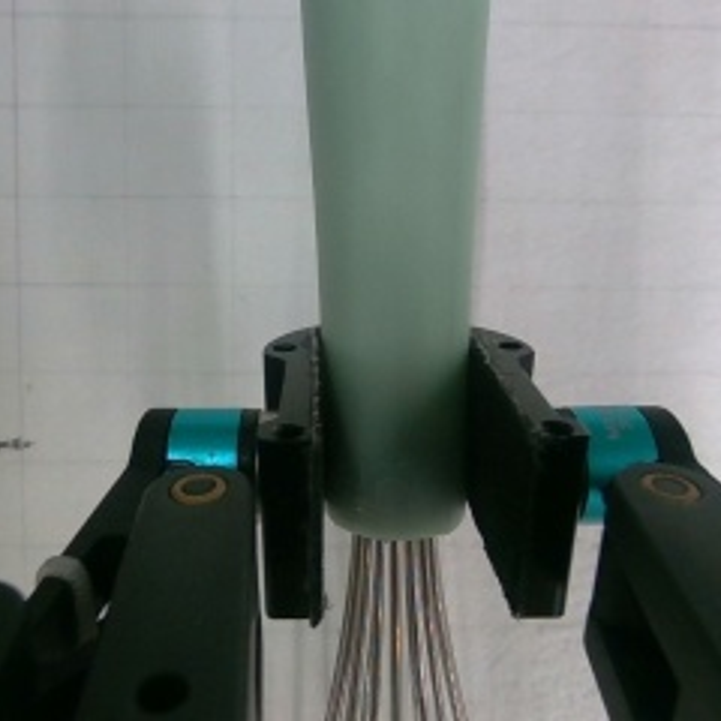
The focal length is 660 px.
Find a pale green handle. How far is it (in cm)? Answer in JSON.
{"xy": [392, 49], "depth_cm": 7.6}
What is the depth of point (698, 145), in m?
0.143
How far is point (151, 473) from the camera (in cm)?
7.9
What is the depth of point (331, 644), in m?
0.146
